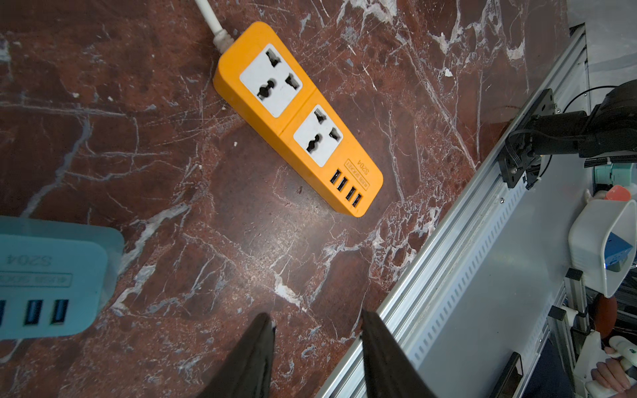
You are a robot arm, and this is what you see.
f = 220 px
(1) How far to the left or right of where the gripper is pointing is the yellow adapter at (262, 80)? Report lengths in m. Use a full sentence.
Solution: The TCP must translate sideways to align with the yellow adapter at (262, 80), by 0.037 m left.
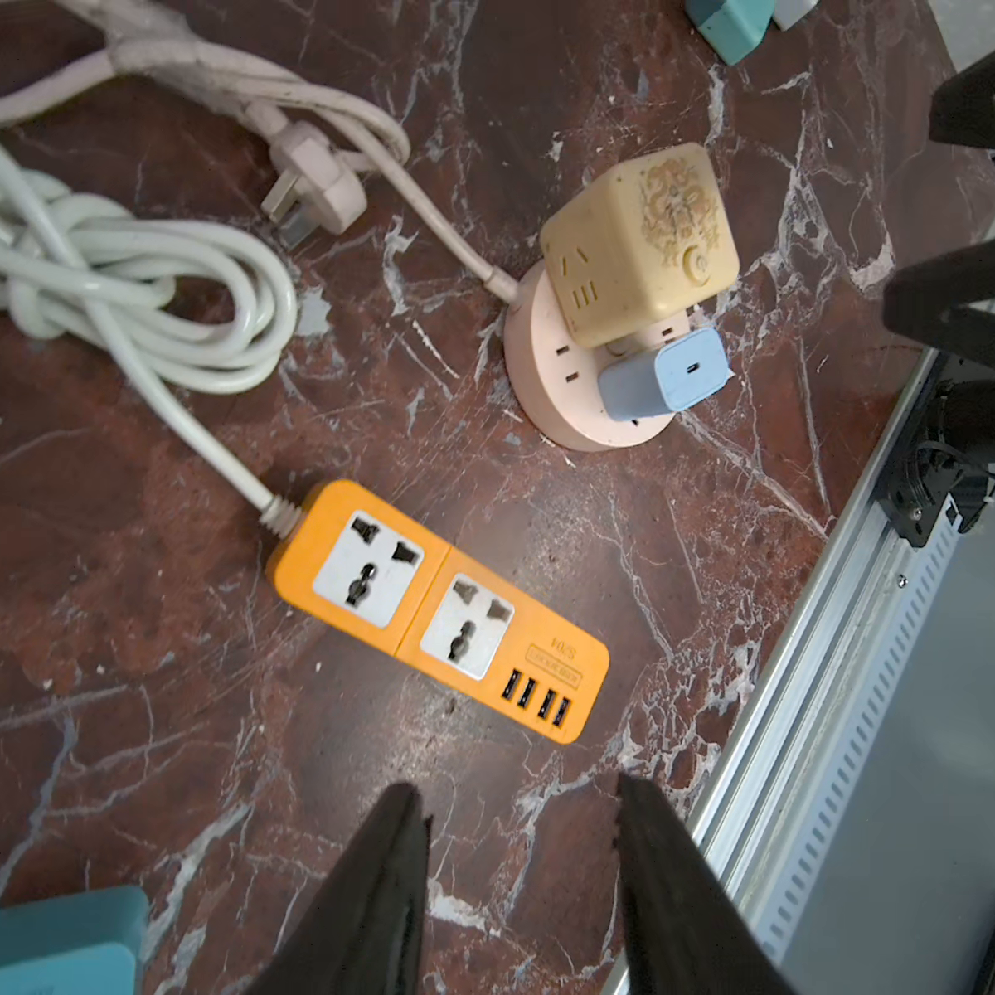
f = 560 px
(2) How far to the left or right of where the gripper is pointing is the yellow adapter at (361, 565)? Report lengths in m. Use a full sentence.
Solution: The TCP must translate sideways to align with the yellow adapter at (361, 565), by 0.063 m left.
